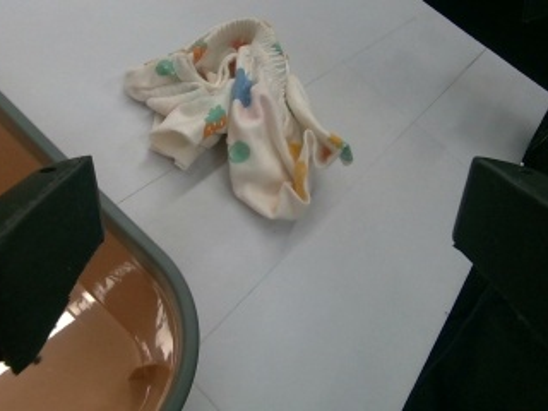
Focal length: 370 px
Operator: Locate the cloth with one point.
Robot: (235, 110)
